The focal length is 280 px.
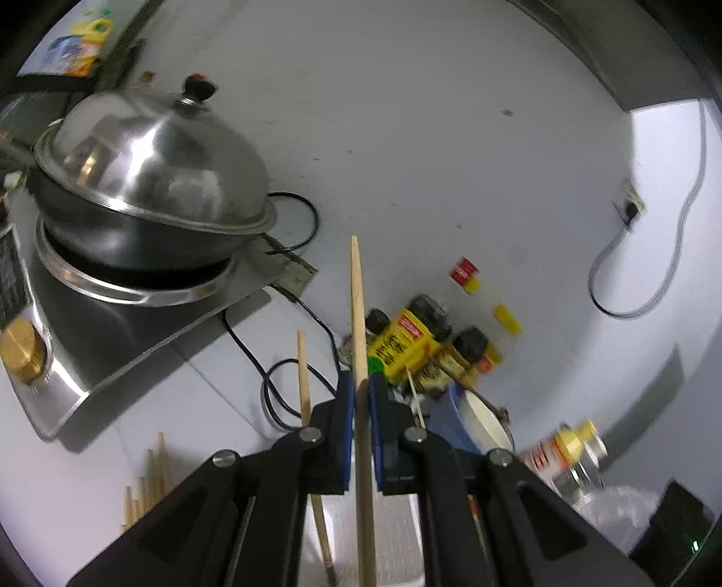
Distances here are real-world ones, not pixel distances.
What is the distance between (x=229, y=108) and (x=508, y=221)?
59.3 centimetres

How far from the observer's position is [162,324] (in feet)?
0.638

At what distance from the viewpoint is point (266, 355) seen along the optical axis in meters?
0.374

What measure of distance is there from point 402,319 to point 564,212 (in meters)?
0.383

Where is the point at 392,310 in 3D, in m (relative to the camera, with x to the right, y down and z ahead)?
(0.065, 0.004, 0.519)

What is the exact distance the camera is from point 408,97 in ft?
1.234

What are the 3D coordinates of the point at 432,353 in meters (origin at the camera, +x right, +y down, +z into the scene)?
(0.128, 0.079, 0.461)

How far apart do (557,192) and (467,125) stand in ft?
0.689

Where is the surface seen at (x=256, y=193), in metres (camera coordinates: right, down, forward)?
(-0.106, -0.121, 0.262)

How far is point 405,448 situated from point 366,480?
0.038 metres

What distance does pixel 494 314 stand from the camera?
42.8cm

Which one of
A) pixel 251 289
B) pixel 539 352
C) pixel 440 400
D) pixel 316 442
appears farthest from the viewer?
pixel 539 352

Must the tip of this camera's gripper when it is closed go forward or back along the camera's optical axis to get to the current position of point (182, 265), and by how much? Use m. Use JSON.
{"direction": "forward", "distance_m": 0.077}

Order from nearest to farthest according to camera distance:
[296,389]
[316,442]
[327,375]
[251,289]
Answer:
[316,442] < [251,289] < [296,389] < [327,375]

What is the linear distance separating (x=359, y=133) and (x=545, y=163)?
34.7 cm

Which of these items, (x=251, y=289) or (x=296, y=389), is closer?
(x=251, y=289)

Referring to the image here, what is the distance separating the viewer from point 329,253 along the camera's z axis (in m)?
0.500

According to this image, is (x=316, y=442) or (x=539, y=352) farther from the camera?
(x=539, y=352)

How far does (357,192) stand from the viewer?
1.488ft

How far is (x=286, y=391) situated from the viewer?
0.345 meters

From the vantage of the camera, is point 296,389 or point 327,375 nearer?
point 296,389

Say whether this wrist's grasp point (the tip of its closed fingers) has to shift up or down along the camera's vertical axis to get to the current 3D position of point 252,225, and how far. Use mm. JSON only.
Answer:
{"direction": "up", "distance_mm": 116}

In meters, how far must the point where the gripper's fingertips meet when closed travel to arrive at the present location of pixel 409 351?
0.277

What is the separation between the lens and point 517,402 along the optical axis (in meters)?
0.546

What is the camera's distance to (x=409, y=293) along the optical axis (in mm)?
503

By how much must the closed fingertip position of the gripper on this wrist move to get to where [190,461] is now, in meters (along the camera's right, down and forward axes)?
(-0.153, 0.105, 0.060)

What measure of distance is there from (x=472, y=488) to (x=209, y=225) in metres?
0.231
